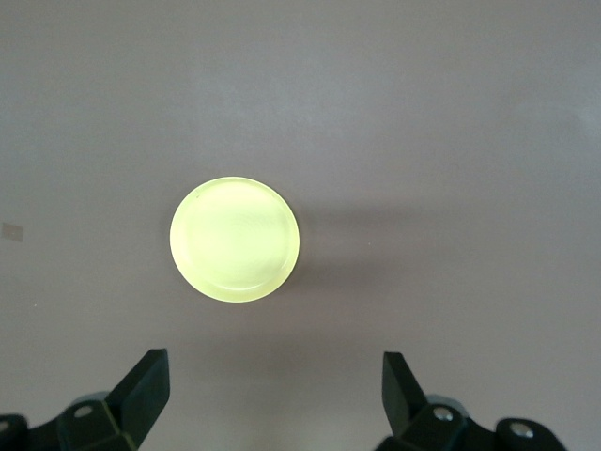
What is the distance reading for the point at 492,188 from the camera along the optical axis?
530 millimetres

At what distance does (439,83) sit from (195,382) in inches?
22.97

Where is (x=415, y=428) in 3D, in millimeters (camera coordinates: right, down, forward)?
(31, 55, 99)

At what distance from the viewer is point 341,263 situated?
1.797ft

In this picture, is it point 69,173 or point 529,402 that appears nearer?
point 69,173

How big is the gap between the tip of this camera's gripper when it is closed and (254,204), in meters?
0.379

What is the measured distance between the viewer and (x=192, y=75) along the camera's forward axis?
1.624 feet

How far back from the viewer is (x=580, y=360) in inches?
22.92

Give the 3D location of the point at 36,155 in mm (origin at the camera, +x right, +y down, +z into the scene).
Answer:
(-379, -101, 511)

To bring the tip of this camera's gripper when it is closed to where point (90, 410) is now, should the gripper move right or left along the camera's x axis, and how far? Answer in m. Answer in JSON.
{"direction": "left", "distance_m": 0.053}

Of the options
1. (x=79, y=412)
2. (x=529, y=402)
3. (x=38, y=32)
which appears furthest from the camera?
(x=529, y=402)

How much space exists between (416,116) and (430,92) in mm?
38

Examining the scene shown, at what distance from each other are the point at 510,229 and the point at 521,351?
0.668 ft

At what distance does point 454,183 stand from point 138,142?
18.01 inches

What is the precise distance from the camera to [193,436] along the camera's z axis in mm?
599

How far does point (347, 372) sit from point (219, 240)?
29.3 cm

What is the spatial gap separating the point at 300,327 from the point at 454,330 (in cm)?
24.1

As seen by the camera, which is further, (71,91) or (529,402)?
(529,402)

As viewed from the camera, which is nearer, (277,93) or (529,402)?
(277,93)

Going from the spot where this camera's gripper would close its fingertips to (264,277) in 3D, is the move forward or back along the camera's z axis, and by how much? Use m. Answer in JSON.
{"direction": "forward", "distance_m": 0.381}

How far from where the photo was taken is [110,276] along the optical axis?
1.790ft

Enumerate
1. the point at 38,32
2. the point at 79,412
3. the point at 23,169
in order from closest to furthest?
the point at 79,412, the point at 38,32, the point at 23,169

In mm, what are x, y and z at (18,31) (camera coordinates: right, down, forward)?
(-379, -260, 481)

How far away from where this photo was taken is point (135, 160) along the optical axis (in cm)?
51.5

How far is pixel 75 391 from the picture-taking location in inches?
22.82

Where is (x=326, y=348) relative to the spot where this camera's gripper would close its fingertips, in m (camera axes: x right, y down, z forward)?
(0.048, 0.131, 0.409)

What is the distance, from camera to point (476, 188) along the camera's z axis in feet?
1.738
